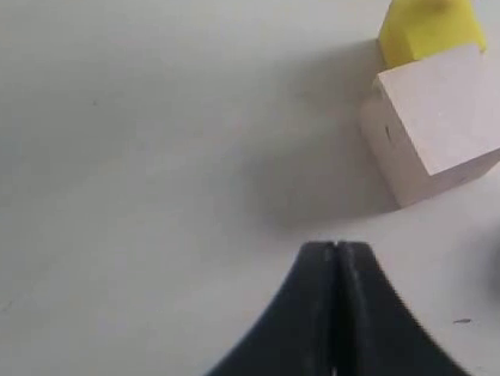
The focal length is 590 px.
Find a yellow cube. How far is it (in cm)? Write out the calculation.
Pixel: (426, 24)
Endpoints: (379, 34), (474, 16)
Size in pixels = sqrt((474 - 379)^2 + (34 - 16)^2) = 97 px
True size: about 7.9 cm
Depth = focal length * true size / size in pixels = 590 * 7.9 / 97 = 48.1 cm
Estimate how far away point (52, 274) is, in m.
0.40
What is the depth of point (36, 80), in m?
0.46
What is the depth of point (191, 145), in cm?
45.2
